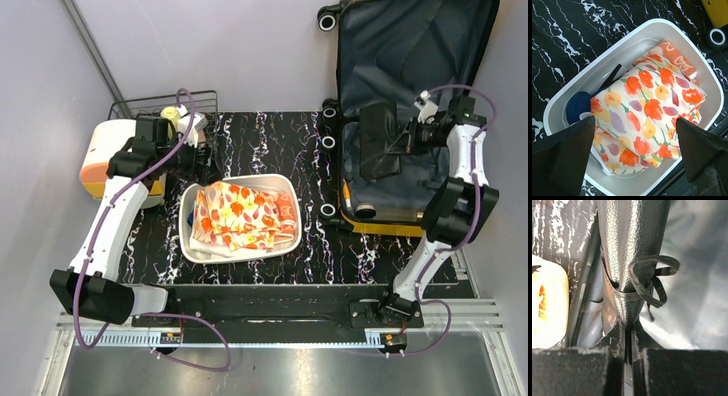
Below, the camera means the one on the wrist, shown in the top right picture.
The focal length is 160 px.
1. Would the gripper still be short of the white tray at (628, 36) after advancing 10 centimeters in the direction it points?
yes
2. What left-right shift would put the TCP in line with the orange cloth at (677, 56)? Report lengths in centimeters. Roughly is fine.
10 centimeters to the right
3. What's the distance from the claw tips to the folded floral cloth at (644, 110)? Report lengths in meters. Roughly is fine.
0.13 meters
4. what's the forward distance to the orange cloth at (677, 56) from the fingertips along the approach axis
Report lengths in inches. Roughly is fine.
10 inches
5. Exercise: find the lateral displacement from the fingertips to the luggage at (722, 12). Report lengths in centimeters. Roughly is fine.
22 centimeters to the right
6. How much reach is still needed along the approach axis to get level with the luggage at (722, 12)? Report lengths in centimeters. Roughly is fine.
35 centimeters
